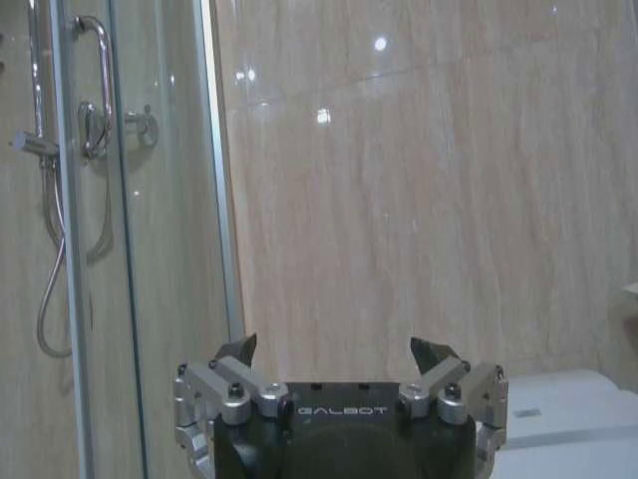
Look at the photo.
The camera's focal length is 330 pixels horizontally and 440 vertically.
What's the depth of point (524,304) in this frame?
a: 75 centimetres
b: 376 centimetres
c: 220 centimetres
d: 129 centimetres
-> a
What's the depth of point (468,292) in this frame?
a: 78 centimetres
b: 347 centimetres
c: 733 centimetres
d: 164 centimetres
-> a
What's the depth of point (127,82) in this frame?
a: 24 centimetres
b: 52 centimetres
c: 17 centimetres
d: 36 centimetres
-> b
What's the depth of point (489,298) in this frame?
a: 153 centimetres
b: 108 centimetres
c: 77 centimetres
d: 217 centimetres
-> c
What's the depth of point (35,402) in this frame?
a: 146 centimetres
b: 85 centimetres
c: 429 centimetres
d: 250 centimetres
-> b
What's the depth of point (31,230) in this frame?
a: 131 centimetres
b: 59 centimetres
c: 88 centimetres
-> c
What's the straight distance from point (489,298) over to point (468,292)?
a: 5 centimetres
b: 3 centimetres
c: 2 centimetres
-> a
